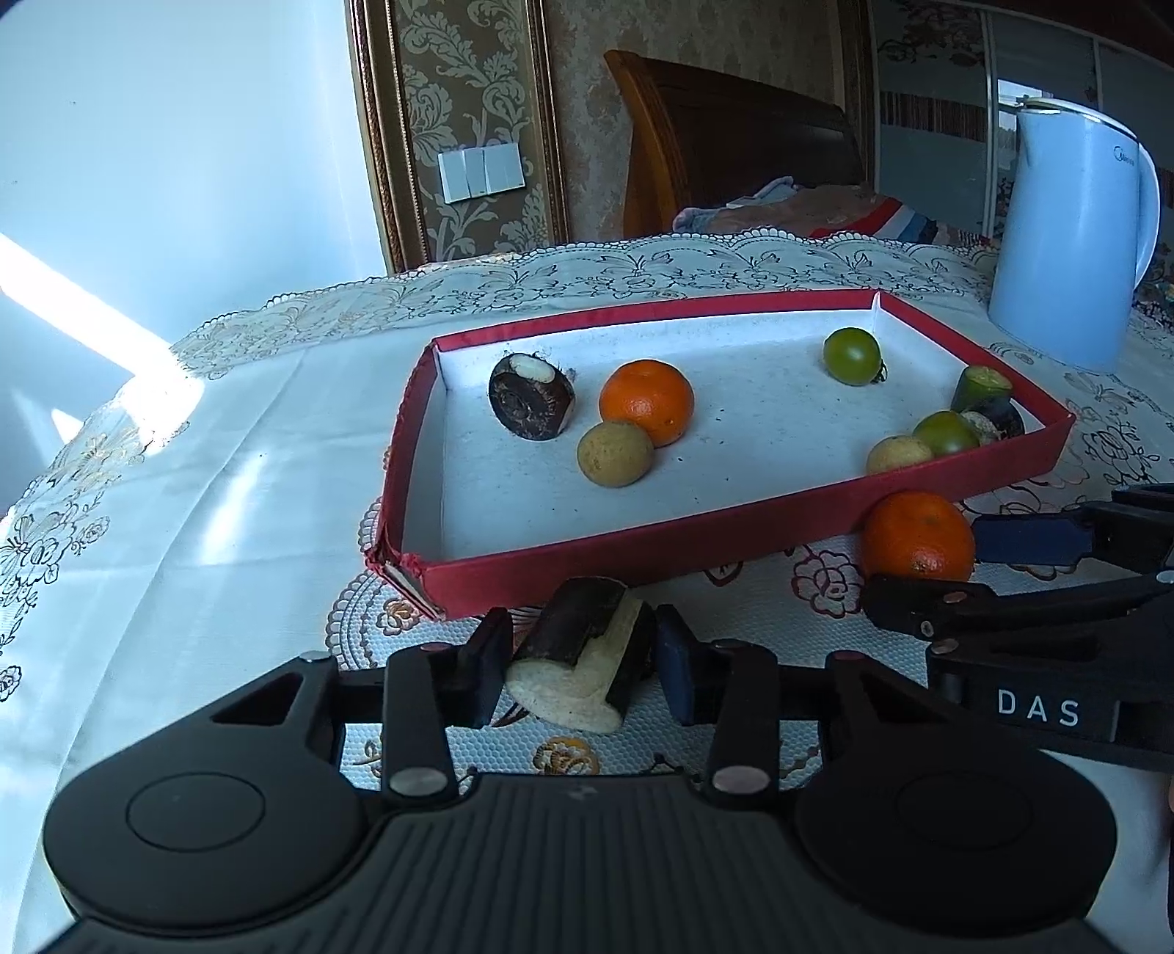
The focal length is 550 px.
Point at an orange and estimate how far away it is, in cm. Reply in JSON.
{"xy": [650, 395], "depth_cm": 24.0}
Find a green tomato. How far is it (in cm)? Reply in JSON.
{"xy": [850, 349], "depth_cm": 27.8}
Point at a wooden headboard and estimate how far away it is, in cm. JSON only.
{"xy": [711, 137], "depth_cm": 117.1}
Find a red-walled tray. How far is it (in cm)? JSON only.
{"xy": [486, 518], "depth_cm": 22.5}
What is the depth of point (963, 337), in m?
0.270
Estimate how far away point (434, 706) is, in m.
0.080
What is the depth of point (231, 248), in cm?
63.9
